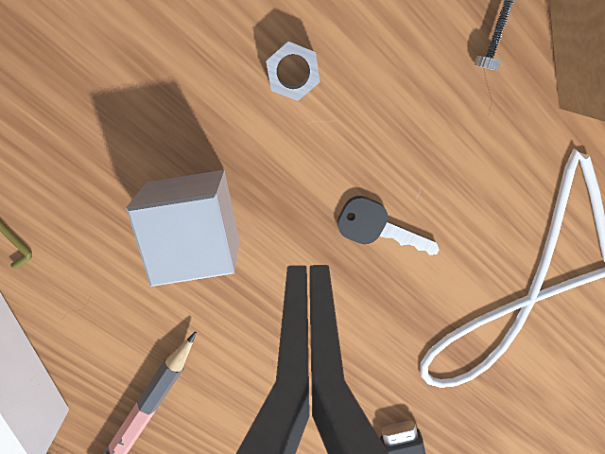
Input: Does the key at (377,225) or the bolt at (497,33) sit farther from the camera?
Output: key
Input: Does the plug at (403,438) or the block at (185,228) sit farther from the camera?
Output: plug
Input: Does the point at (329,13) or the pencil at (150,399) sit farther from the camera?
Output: pencil at (150,399)
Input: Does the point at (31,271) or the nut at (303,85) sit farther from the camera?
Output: point at (31,271)
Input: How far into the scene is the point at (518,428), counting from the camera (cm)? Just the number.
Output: 27.8
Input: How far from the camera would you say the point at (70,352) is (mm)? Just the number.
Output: 241
